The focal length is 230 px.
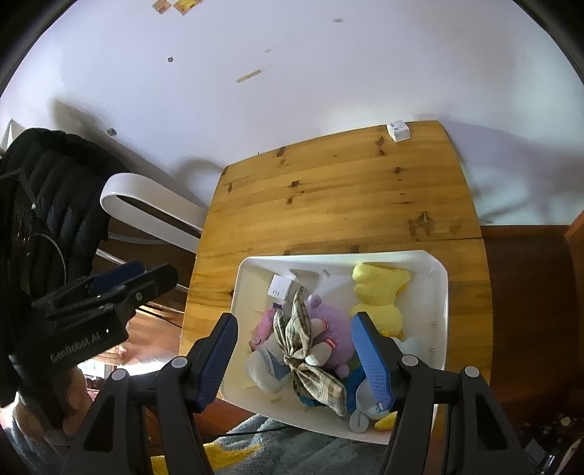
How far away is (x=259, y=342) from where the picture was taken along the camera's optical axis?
310 mm

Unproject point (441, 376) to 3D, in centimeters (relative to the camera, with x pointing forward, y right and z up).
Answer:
(6.9, 6.6, -5.6)

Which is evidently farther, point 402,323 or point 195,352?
point 402,323

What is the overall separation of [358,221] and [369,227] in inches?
0.96

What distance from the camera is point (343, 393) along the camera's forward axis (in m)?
0.19

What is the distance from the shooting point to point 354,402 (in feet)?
0.69

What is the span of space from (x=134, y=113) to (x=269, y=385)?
70.9 centimetres

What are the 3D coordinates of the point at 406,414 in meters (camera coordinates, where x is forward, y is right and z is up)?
(0.053, 0.040, -0.057)

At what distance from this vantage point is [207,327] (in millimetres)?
461

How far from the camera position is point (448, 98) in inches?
13.22

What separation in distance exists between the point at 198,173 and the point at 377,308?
66.1cm

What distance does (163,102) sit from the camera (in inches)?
16.29

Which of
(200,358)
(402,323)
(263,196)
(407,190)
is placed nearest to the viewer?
(200,358)

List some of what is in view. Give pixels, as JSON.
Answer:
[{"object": "cloth", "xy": [303, 351]}]

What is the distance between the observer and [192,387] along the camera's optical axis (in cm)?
6.5

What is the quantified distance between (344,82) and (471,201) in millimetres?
348

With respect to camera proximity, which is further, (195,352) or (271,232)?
(271,232)

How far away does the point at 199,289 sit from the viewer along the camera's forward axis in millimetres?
519
